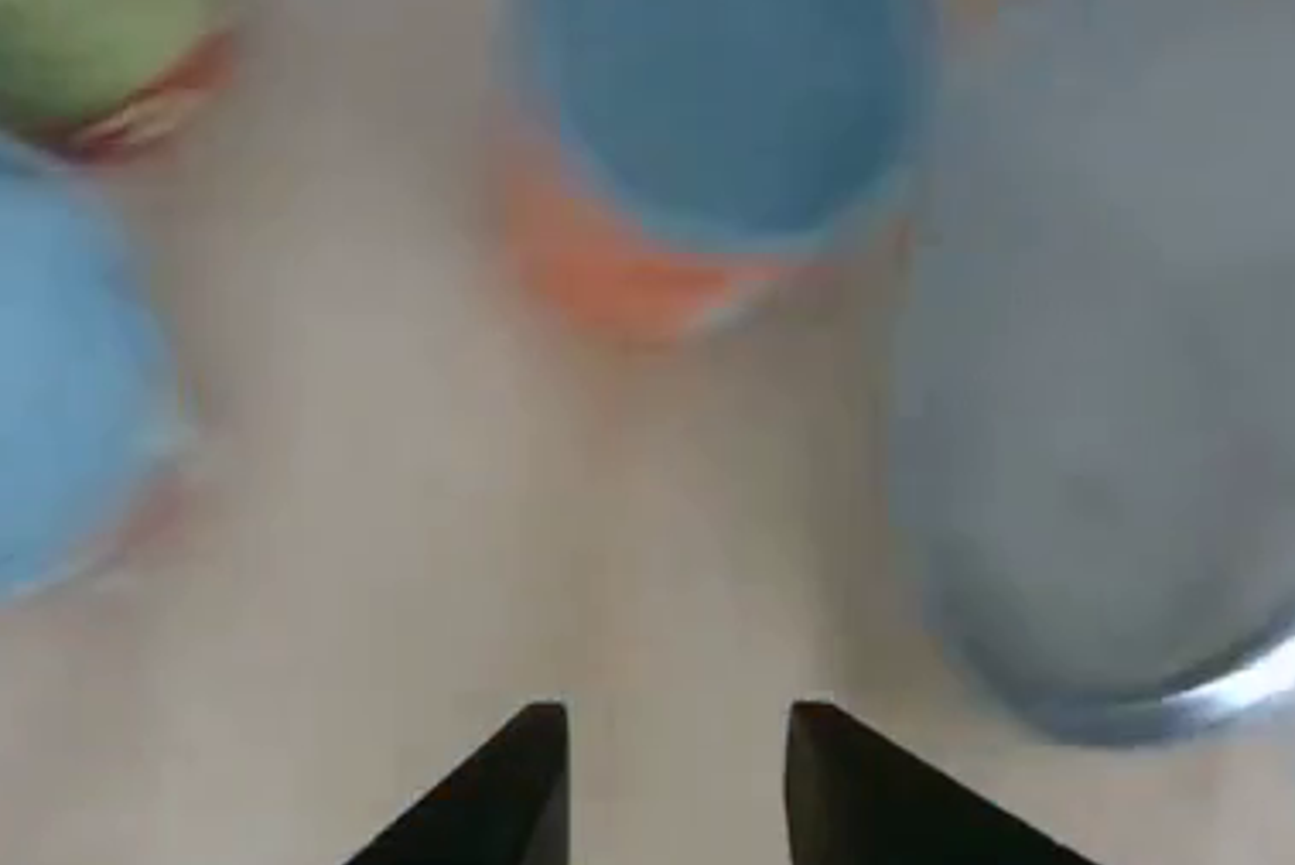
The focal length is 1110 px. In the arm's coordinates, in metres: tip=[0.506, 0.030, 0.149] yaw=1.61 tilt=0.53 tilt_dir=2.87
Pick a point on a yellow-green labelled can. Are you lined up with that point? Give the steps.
Yellow-green labelled can: pixel (63, 15)
Spot straight below the gripper: (536, 734)
Gap right in the picture ≈ -0.077 m
Gap up in the picture ≈ 0.104 m
Picture right, in the arm's axes = (cos(yaw), sin(yaw)) = (cos(1.61), sin(1.61)) = (-0.039, 0.999)
Picture up, in the arm's axes = (-sin(yaw), cos(yaw)) = (-0.999, -0.039)
Move = gap right × picture right + gap up × picture up = -0.077 × (-0.039, 0.999) + 0.104 × (-0.999, -0.039) = (-0.101, -0.081) m
Target = tip + move = (0.506, 0.030) + (-0.101, -0.081) = (0.405, -0.051) m
Distance to move = √((-0.101)² + (-0.081)²) = 0.129 m
Lined up (within 0.02 m)? 0.129 ≥ 0.02, so no
